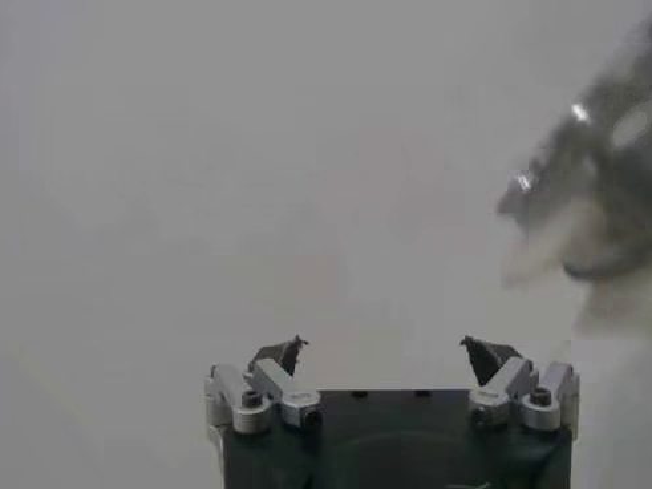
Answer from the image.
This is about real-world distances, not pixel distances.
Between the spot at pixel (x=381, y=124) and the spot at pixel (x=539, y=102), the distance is 16 cm.
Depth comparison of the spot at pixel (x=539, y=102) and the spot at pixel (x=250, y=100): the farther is the spot at pixel (x=250, y=100).
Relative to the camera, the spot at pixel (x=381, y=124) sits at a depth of 47 cm.
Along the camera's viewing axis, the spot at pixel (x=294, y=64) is 50 cm out.
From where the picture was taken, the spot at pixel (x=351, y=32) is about 49 cm away.
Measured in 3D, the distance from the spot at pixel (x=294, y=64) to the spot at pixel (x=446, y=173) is 22 cm.
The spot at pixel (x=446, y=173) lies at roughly 44 cm from the camera.
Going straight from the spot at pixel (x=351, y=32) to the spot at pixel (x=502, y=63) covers 17 cm.
